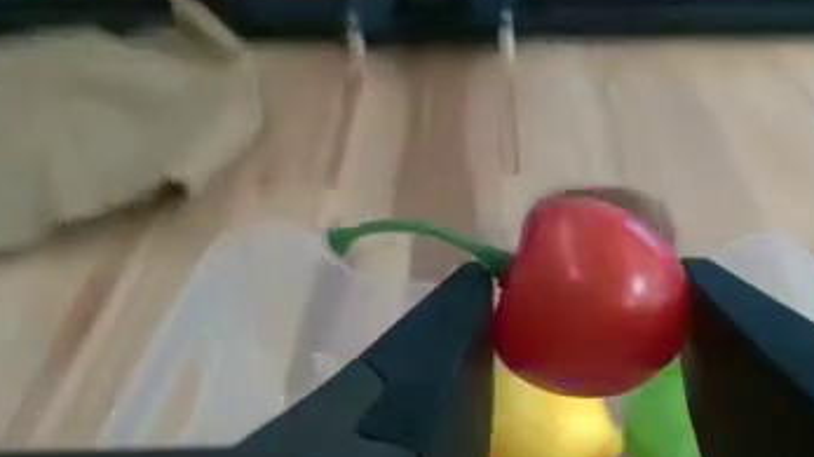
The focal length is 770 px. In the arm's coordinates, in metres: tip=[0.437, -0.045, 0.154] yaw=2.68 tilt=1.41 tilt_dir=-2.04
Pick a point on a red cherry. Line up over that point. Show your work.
Red cherry: pixel (585, 291)
Where the gripper would land: (594, 296)
Error right in the image ~ -0.002 m
Error up in the image ~ -0.011 m
Image right, in the arm's axes = (cos(yaw), sin(yaw)) = (cos(2.68), sin(2.68)) = (-0.895, 0.445)
Image up, in the arm's axes = (-sin(yaw), cos(yaw)) = (-0.445, -0.895)
Move = error right * image right + error up * image up = -0.002 * (-0.895, 0.445) + (-0.011) * (-0.445, -0.895) = (0.007, 0.009) m
New position = tip + move = (0.437, -0.045) + (0.007, 0.009) = (0.444, -0.036) m
Length of the move = sqrt(0.007**2 + 0.009**2) = 0.011 m
Already lined up (within 0.02 m)? 0.011 < 0.02, so yes
